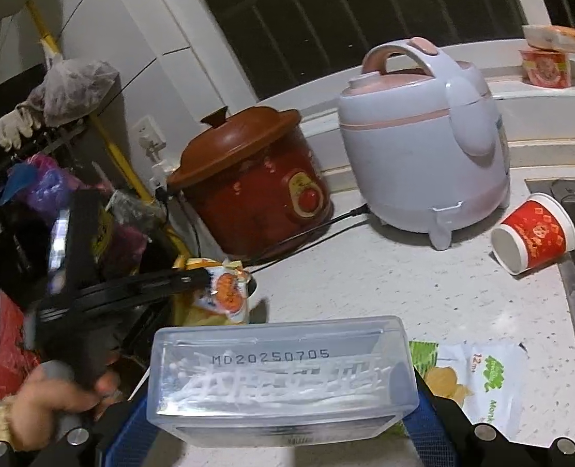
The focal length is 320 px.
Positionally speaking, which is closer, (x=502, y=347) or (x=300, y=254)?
(x=502, y=347)

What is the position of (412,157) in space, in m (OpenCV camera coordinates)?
(0.127, -0.081, 0.303)

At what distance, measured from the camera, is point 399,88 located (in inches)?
11.00

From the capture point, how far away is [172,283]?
0.247 meters

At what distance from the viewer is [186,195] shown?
470mm

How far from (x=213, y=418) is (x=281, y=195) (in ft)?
1.245

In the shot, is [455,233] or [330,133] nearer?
[455,233]

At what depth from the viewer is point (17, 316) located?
0.779m

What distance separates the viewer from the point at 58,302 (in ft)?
0.563

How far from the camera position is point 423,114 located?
276 mm

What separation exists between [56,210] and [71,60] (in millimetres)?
406

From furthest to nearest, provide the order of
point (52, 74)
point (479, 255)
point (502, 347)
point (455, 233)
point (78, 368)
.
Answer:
1. point (52, 74)
2. point (455, 233)
3. point (479, 255)
4. point (502, 347)
5. point (78, 368)

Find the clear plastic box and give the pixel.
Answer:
(280,378)

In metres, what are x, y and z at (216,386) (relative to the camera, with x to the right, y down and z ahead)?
(-0.020, 0.043, 0.082)

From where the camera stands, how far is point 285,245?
1.576 ft

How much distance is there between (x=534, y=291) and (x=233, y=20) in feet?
2.418

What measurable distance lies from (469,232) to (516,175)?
180 millimetres

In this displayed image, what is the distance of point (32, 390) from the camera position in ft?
0.480
